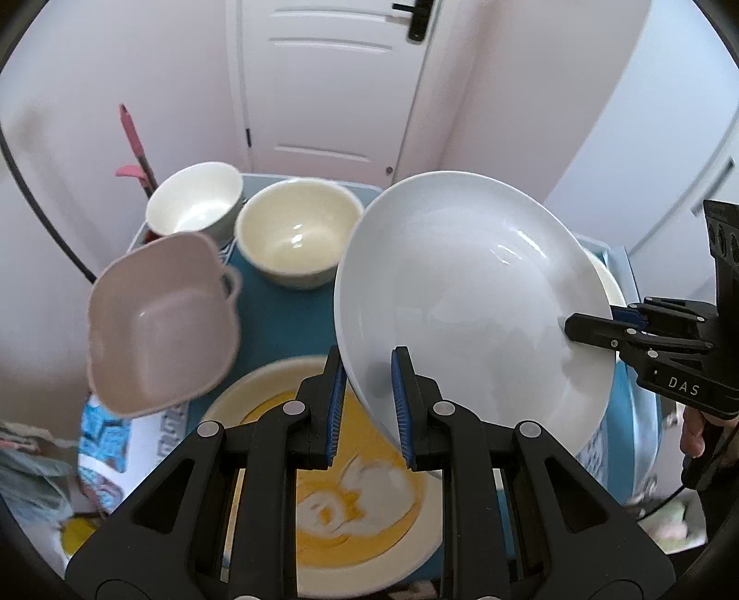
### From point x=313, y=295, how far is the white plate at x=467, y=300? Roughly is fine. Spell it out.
Nineteen centimetres

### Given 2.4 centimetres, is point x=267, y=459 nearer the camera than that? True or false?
False

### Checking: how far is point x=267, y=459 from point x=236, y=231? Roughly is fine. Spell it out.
Twenty-five centimetres

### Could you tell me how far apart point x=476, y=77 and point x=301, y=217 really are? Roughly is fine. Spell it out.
Eighty-eight centimetres

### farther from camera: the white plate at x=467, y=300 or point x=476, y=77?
Point x=476, y=77

